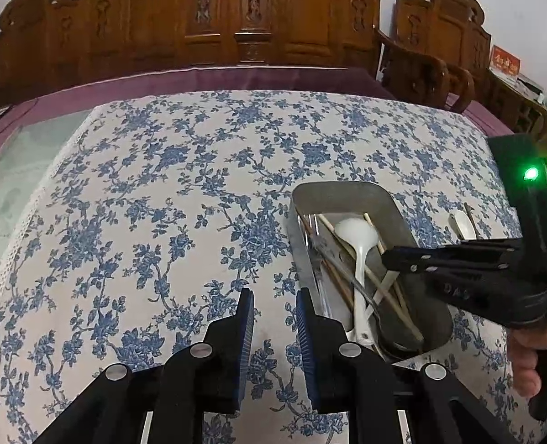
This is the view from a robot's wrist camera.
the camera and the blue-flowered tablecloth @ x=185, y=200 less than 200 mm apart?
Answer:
No.
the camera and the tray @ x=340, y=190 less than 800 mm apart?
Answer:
Yes.
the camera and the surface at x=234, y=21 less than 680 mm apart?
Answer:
No.
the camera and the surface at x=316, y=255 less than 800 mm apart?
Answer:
Yes.
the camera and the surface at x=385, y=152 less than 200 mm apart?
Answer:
No.
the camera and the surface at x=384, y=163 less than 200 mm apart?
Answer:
No.
